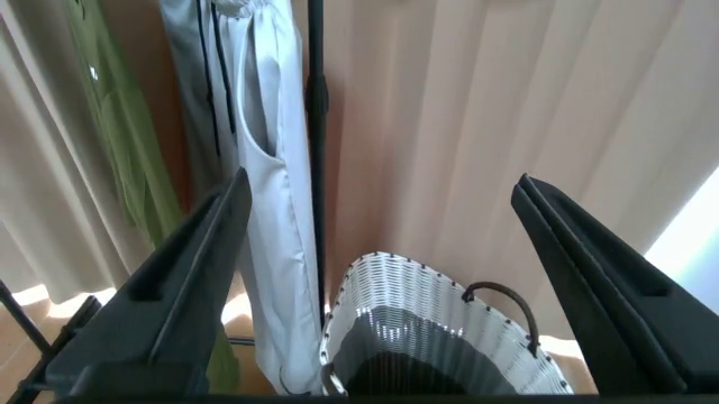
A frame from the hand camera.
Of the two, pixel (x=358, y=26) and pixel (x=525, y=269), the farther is pixel (x=525, y=269).
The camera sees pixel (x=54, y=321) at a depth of 1017 millimetres.
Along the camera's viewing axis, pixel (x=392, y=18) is 618 millimetres out.
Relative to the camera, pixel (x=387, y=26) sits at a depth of 625 millimetres.
